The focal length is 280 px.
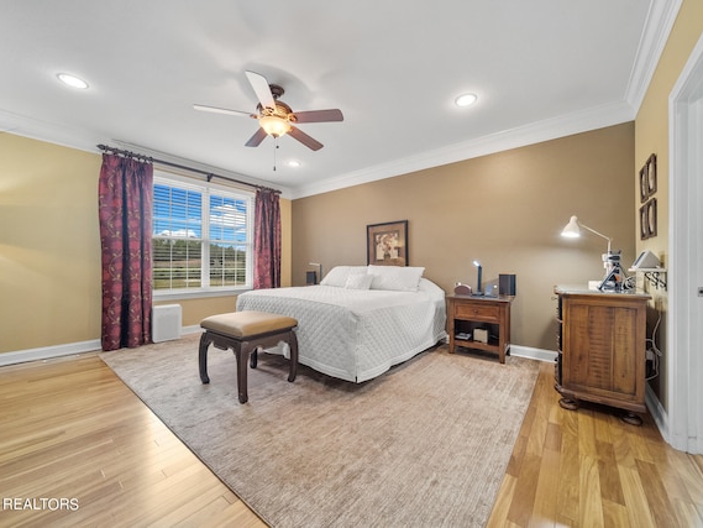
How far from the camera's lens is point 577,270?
9.14 feet

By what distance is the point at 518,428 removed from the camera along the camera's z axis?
174cm

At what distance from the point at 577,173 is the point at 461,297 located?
171 cm

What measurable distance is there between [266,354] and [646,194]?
12.5 feet

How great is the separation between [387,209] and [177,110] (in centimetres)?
277

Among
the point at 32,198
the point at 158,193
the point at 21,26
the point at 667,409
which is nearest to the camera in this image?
the point at 667,409

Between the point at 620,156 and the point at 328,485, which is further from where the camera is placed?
the point at 620,156

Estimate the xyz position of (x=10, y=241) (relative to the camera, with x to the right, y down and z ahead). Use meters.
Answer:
(-3.49, -0.23, 3.05)

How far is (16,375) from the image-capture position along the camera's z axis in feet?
9.02

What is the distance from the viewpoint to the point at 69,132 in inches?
132

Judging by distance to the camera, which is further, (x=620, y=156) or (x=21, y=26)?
(x=620, y=156)

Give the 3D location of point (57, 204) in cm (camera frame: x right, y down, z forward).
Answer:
(-330, -67, 333)

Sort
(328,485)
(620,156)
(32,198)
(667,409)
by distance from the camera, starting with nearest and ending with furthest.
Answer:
1. (328,485)
2. (667,409)
3. (620,156)
4. (32,198)

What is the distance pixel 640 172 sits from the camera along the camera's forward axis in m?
2.27

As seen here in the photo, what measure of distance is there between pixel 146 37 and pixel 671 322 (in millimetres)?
3706

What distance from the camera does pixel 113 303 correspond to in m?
3.51

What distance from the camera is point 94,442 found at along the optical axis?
1.72 m

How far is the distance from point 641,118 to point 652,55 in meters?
0.58

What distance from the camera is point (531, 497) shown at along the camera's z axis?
122cm

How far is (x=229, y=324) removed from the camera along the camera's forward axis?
7.32ft

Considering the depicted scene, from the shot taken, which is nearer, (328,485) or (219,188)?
(328,485)

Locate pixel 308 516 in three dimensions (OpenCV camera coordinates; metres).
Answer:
(-0.17, 1.03, 1.17)

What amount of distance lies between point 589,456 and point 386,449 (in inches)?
42.5
